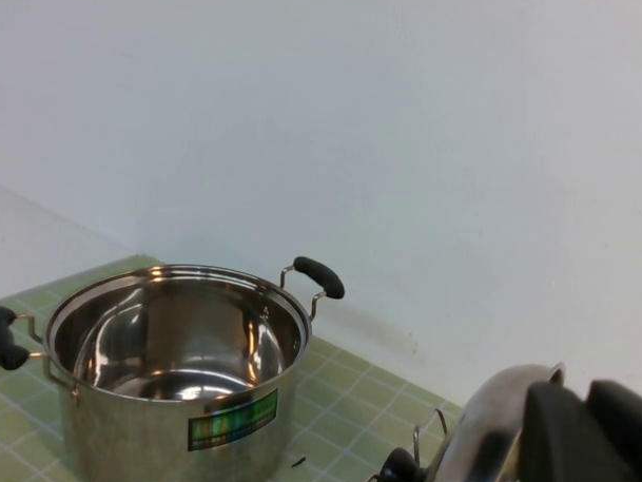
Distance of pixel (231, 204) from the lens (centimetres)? about 80.6cm
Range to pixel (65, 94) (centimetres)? about 91.6cm
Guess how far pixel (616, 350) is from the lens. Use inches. about 23.2in
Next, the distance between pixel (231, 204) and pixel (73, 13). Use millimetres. about 329mm
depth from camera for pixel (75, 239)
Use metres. about 0.922m
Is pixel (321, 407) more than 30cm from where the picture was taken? yes
